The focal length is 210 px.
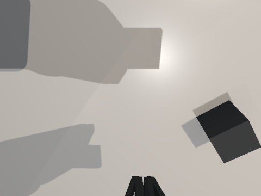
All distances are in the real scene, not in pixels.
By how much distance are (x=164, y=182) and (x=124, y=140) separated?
0.066m

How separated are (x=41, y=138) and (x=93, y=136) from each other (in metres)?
0.044

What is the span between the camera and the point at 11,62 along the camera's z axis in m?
0.143

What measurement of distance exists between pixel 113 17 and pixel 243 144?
125mm

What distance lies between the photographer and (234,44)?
145mm

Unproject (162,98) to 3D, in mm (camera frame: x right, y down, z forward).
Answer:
(24, 1, 162)

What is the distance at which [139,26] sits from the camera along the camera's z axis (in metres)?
0.136

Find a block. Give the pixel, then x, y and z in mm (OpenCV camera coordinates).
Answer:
[229, 131], at (67, 23, 144)

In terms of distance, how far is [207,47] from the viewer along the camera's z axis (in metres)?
0.145

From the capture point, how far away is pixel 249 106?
0.169 metres

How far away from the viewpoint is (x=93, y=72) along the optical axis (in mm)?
149

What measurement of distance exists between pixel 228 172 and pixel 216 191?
27mm

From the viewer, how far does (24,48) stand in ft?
0.455

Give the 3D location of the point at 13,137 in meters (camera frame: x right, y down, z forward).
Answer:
(-0.101, 0.034, 0.173)

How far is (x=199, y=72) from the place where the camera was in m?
0.153
